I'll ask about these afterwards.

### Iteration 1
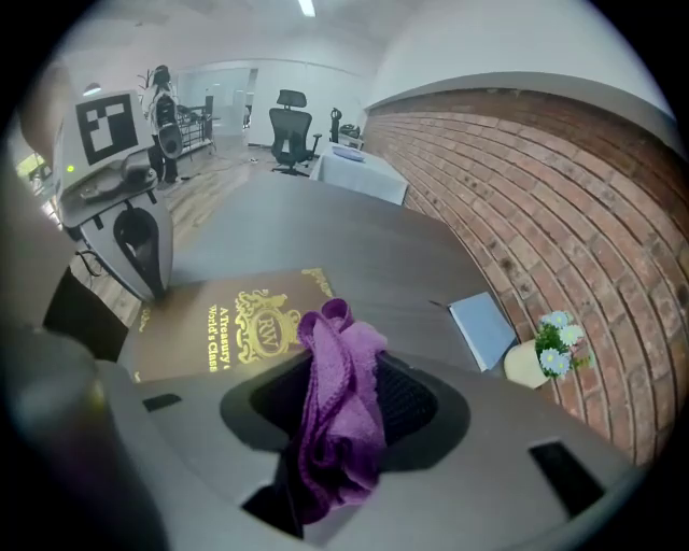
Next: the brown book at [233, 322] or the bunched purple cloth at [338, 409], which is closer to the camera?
the bunched purple cloth

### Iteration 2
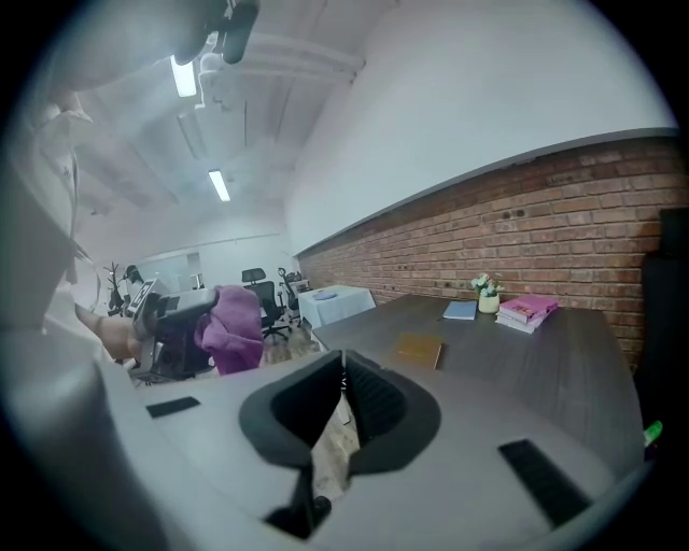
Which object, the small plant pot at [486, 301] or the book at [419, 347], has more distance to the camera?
the small plant pot
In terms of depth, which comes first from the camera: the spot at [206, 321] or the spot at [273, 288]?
the spot at [206, 321]
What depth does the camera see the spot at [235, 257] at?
about 362.1 centimeters
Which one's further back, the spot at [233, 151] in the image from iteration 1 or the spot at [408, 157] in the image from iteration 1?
the spot at [233, 151] in the image from iteration 1
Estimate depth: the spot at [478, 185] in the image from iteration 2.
about 64.6 centimeters
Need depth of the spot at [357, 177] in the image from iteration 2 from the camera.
about 130.1 centimeters
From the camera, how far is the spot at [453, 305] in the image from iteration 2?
about 78.5 centimeters
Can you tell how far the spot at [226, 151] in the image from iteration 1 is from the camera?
about 255.7 centimeters
